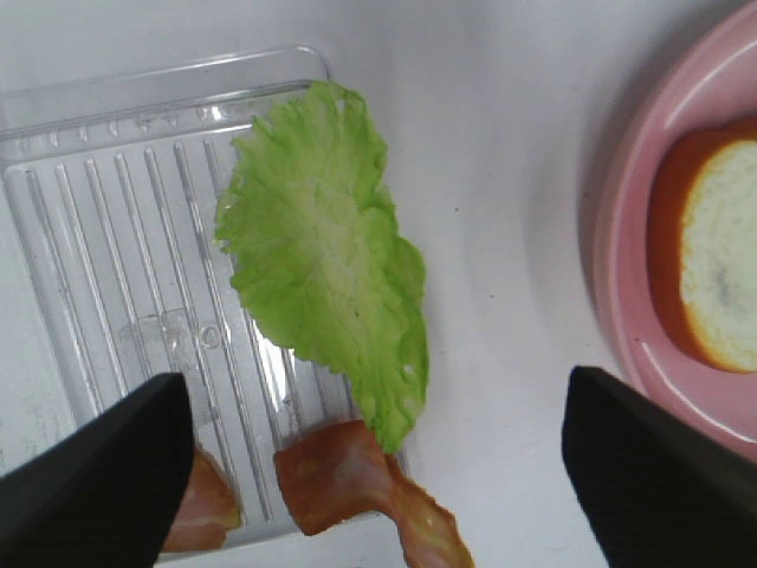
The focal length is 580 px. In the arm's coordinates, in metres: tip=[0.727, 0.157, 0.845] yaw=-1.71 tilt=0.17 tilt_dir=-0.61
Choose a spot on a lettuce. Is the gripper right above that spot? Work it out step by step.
Lettuce: at (327, 277)
Where the gripper would land: (355, 311)
Gap right in the picture ≈ -0.009 m
Gap up in the picture ≈ 0.006 m
Picture right, in the arm's axes = (cos(yaw), sin(yaw)) = (cos(-1.71), sin(-1.71)) = (-0.139, -0.990)
Picture up, in the arm's axes = (-sin(yaw), cos(yaw)) = (0.990, -0.139)
Move = gap right × picture right + gap up × picture up = -0.009 × (-0.139, -0.990) + 0.006 × (0.990, -0.139) = (0.007, 0.008) m
Goal = tip + move = (0.727, 0.157) + (0.007, 0.008) = (0.734, 0.165) m
Length of the move = √(0.007² + 0.008²) = 0.011 m
Lined up (within 0.02 m)? 0.011 < 0.02, so yes
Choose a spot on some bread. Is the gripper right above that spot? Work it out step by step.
Bread: at (703, 201)
Where the gripper would land: (355, 311)
Gap right in the picture ≈ 0.129 m
Gap up in the picture ≈ 0.033 m
Picture right, in the arm's axes = (cos(yaw), sin(yaw)) = (cos(-1.71), sin(-1.71)) = (-0.139, -0.990)
Picture up, in the arm's axes = (-sin(yaw), cos(yaw)) = (0.990, -0.139)
Move = gap right × picture right + gap up × picture up = 0.129 × (-0.139, -0.990) + 0.033 × (0.990, -0.139) = (0.015, -0.132) m
Goal = tip + move = (0.727, 0.157) + (0.015, -0.132) = (0.742, 0.025) m
Length of the move = √(0.015² + (-0.132)²) = 0.133 m
Lined up (within 0.02 m)? 0.133 ≥ 0.02, so no
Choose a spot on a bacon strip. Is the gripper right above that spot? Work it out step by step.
Bacon strip: at (337, 476)
Where the gripper would land: (355, 311)
Gap right in the picture ≈ -0.003 m
Gap up in the picture ≈ -0.084 m
Picture right, in the arm's axes = (cos(yaw), sin(yaw)) = (cos(-1.71), sin(-1.71)) = (-0.139, -0.990)
Picture up, in the arm's axes = (-sin(yaw), cos(yaw)) = (0.990, -0.139)
Move = gap right × picture right + gap up × picture up = -0.003 × (-0.139, -0.990) + (-0.084) × (0.990, -0.139) = (-0.083, 0.015) m
Goal = tip + move = (0.727, 0.157) + (-0.083, 0.015) = (0.644, 0.172) m
Length of the move = √((-0.083)² + 0.015²) = 0.084 m
Lined up (within 0.02 m)? 0.084 ≥ 0.02, so no
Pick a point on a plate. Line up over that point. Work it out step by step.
Plate: at (707, 89)
Where the gripper would land: (355, 311)
Gap right in the picture ≈ 0.137 m
Gap up in the picture ≈ 0.075 m
Picture right, in the arm's axes = (cos(yaw), sin(yaw)) = (cos(-1.71), sin(-1.71)) = (-0.139, -0.990)
Picture up, in the arm's axes = (-sin(yaw), cos(yaw)) = (0.990, -0.139)
Move = gap right × picture right + gap up × picture up = 0.137 × (-0.139, -0.990) + 0.075 × (0.990, -0.139) = (0.055, -0.146) m
Goal = tip + move = (0.727, 0.157) + (0.055, -0.146) = (0.782, 0.011) m
Length of the move = √(0.055² + (-0.146)²) = 0.156 m
Lined up before moving (within 0.02 m)? 0.156 ≥ 0.02, so no
